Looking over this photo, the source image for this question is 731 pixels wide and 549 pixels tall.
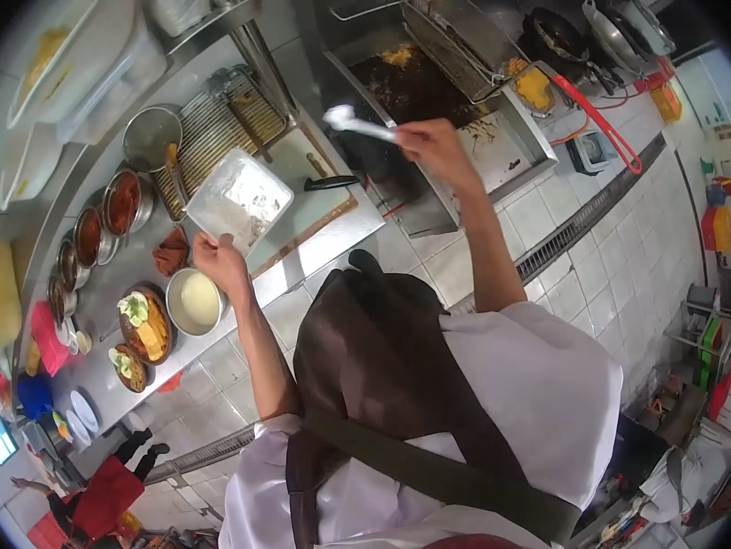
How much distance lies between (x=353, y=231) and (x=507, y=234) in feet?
4.08

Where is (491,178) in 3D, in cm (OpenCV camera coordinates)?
(35.2, -27.0, 70.2)

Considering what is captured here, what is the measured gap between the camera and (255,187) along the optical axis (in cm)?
50.6

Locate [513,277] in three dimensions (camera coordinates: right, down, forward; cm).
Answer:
(22.8, 0.4, 39.0)

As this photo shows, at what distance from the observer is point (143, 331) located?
2.094 feet

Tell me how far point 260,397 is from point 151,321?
20.42 inches

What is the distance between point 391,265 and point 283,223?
3.212 ft

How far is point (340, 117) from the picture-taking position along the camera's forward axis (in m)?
0.37

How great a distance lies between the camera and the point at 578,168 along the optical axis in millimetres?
1213

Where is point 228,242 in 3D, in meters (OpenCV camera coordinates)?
(-0.206, -0.050, 0.388)

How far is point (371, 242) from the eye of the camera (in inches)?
59.26

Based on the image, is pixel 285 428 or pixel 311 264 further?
pixel 311 264

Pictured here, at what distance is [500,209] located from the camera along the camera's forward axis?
151.7 centimetres

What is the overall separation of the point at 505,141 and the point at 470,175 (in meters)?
0.53

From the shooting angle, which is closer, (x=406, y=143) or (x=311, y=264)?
(x=406, y=143)

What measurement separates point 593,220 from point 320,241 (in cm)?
199.5

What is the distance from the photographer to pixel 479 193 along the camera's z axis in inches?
13.39

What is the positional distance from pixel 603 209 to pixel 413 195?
1.62m

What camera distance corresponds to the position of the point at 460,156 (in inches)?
13.05

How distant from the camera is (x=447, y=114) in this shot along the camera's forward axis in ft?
2.36
